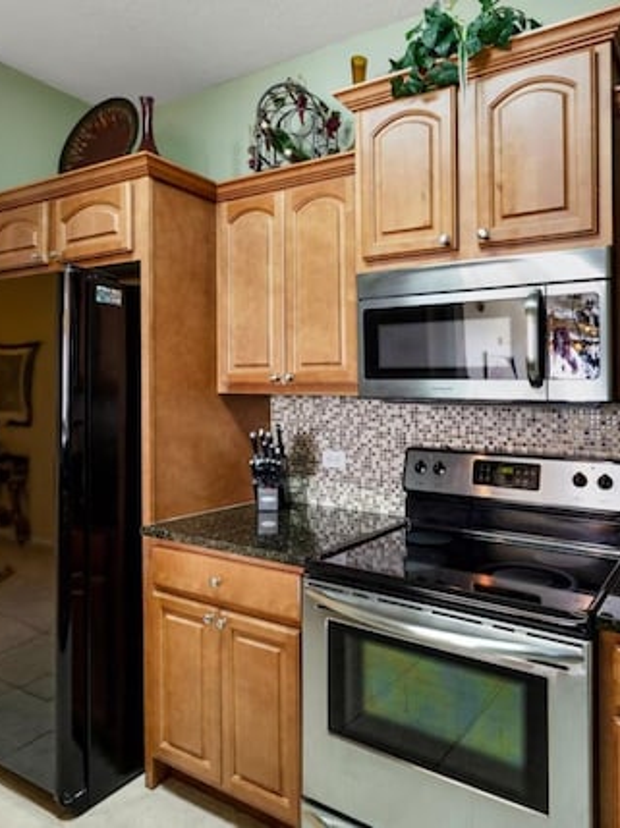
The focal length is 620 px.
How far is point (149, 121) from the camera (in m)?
2.356
